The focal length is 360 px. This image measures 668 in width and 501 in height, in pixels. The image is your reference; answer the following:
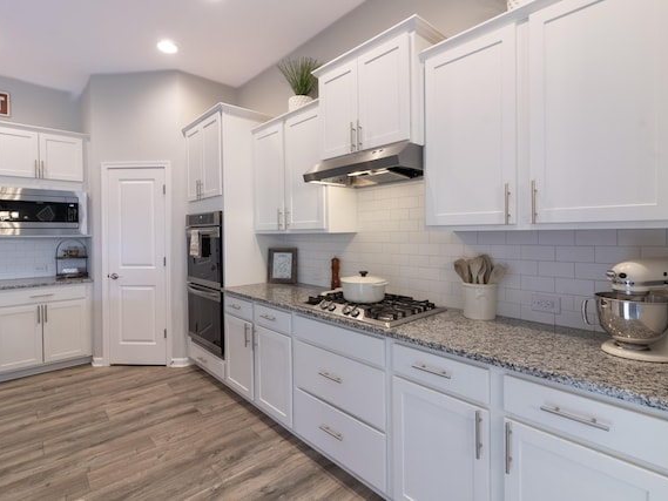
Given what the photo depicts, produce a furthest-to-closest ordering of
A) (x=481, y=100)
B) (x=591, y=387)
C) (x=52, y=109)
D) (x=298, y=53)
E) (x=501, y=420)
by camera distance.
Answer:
(x=52, y=109) → (x=298, y=53) → (x=481, y=100) → (x=501, y=420) → (x=591, y=387)

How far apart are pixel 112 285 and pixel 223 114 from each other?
7.09ft

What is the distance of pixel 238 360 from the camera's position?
2946 mm

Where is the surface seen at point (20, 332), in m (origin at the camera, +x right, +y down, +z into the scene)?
(-3.07, 0.81, 3.53)

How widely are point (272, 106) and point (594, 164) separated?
3025mm

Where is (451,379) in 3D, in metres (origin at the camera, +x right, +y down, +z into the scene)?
(0.49, 0.54, 1.50)

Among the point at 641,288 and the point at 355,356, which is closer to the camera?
the point at 641,288

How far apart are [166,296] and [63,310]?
1.06m

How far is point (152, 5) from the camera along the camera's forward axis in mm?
2721

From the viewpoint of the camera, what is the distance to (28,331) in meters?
3.57

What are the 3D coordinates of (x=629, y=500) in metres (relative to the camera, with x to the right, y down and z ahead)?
(0.88, 0.75, 1.07)

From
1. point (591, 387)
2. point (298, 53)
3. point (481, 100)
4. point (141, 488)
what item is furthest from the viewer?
point (298, 53)

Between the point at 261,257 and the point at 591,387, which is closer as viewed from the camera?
the point at 591,387

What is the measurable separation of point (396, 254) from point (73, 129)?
422 centimetres

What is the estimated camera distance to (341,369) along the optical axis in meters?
2.02

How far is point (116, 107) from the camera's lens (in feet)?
12.5

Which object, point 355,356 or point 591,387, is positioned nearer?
point 591,387

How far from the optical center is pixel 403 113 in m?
1.98

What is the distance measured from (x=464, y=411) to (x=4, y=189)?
4528mm

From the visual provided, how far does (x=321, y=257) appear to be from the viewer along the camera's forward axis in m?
3.20

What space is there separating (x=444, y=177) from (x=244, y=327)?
1.88 metres

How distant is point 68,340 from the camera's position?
3.79m

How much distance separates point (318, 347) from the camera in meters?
2.16
